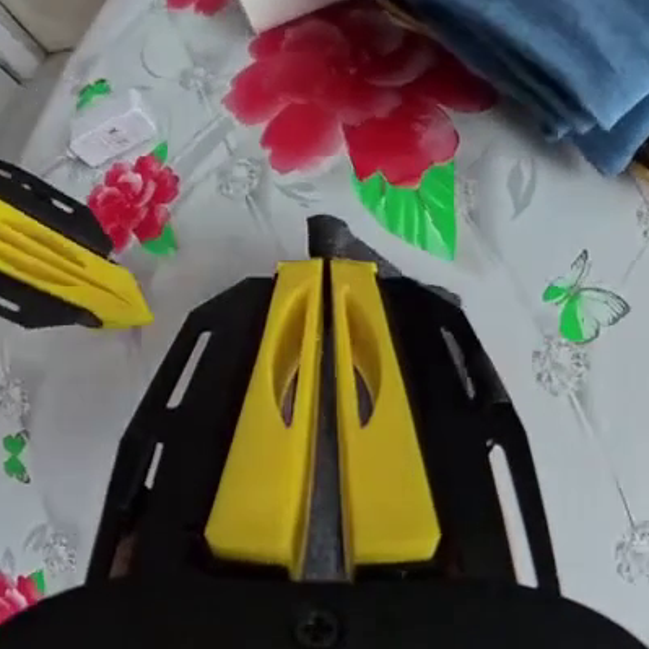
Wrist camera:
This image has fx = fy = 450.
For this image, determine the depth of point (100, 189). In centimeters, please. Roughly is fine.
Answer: approximately 28 centimeters
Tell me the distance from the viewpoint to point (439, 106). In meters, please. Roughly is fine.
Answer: approximately 0.25 meters
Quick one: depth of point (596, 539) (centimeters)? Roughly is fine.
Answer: approximately 19 centimeters
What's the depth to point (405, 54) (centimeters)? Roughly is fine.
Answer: approximately 26 centimeters
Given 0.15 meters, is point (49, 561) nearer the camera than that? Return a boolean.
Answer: false
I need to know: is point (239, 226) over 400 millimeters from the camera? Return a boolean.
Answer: false
